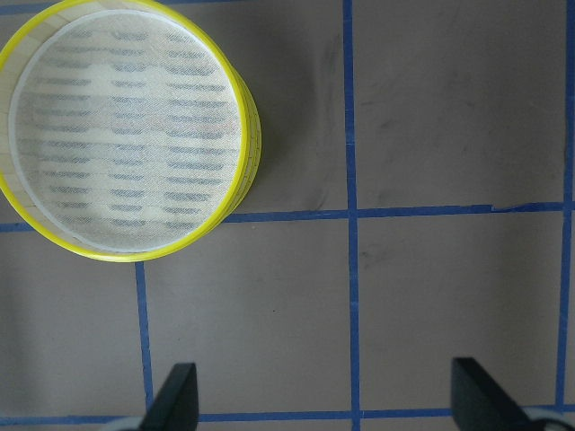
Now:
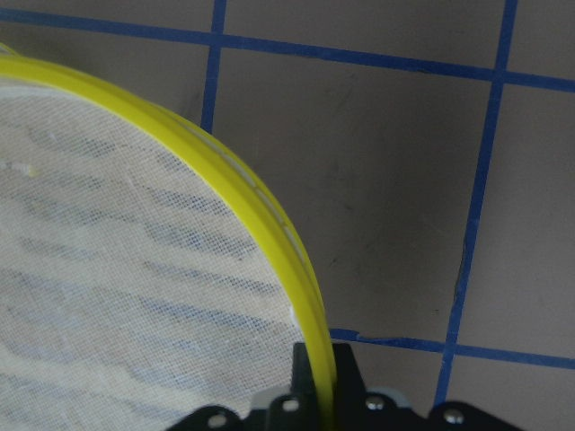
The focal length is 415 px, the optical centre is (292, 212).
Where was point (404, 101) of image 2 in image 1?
[501, 12]
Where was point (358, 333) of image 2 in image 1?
[492, 206]
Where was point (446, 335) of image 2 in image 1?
[563, 195]
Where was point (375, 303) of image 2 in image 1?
[502, 179]
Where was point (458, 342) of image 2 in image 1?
[573, 199]
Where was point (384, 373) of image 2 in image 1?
[517, 235]
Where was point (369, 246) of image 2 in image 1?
[491, 133]
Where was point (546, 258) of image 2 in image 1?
out of view
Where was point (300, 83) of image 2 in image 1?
[417, 12]
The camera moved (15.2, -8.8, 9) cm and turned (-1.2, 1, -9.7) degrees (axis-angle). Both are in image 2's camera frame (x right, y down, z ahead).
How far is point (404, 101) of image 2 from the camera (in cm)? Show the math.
In image 1: (501, 12)
Lens distortion: small
Corrected for the turn = (501, 12) rotated by (1.2, -1, 9.7) degrees = (525, 41)
Parallax in x = 525 - 404 = 121 px
Pixels from centre = 525 - 292 = 233 px
Depth = (focal length * move right - pixels from centre * move ahead) / parallax = (415 * 15.2 - 233 * 9) / 121 = (6308 - 2097) / 121 = 4211 / 121 = 34.8 cm
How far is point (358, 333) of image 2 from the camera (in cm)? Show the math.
In image 1: (492, 206)
Lens distortion: small
Corrected for the turn = (492, 206) rotated by (1.2, -1, 9.7) degrees = (482, 230)
Parallax in x = 482 - 358 = 124 px
Pixels from centre = 482 - 292 = 190 px
Depth = (focal length * move right - pixels from centre * move ahead) / parallax = (415 * 15.2 - 190 * 9) / 124 = (6308 - 1710) / 124 = 4598 / 124 = 37.1 cm
